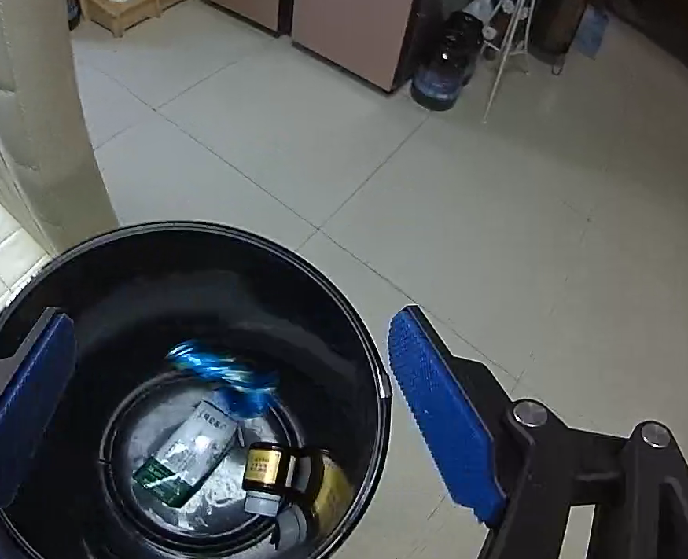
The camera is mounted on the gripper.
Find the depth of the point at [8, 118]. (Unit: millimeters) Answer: 219 mm or so.
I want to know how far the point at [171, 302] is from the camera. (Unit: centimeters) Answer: 31.6 cm or so.
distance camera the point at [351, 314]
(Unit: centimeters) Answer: It's roughly 26.2 cm from the lens.
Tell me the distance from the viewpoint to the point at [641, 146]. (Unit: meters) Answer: About 1.554 m from the camera.
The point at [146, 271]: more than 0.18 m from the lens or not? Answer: yes
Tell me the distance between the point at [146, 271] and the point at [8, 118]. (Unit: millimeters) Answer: Somewhere around 128 mm.
